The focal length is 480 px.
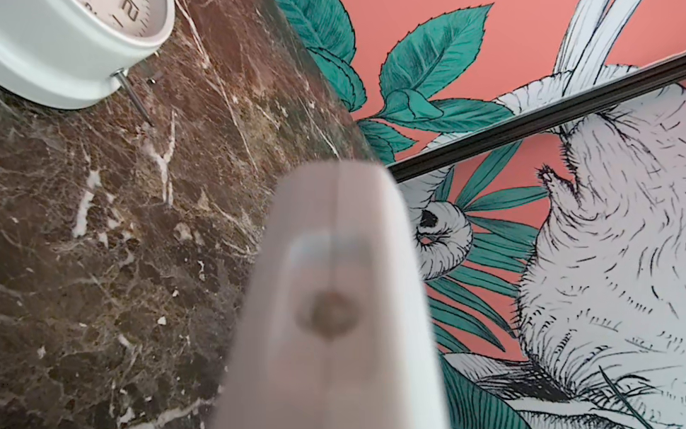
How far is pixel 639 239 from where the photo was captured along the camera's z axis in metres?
0.815

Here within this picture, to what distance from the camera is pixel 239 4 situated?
0.494m

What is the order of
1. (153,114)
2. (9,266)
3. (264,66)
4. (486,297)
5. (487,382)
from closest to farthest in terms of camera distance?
(9,266), (153,114), (264,66), (487,382), (486,297)

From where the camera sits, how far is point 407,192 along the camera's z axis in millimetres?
1038

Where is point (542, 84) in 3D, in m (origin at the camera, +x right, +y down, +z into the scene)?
(0.375, -0.228, 0.898)

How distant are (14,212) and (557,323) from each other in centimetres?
82.1

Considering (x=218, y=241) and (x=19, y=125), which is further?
(x=218, y=241)

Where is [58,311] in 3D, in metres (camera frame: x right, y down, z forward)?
(-0.122, 0.039, 0.203)

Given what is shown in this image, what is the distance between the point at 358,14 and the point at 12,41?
0.578 meters

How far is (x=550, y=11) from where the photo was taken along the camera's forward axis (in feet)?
2.491

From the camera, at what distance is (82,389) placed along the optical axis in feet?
0.666

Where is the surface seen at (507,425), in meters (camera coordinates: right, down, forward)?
(0.276, 0.332, 0.791)

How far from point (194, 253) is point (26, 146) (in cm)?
11.3

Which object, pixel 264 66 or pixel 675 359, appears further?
pixel 675 359

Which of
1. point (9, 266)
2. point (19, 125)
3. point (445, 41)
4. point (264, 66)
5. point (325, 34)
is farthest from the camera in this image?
point (445, 41)

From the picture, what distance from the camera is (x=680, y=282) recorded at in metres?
0.765

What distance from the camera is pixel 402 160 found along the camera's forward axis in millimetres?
1030

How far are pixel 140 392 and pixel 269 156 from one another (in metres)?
0.261

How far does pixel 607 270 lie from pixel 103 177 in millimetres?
820

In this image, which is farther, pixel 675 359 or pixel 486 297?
pixel 486 297

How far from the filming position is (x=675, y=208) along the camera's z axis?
0.810m

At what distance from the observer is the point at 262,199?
416 millimetres

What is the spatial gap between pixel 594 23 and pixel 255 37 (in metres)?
0.596
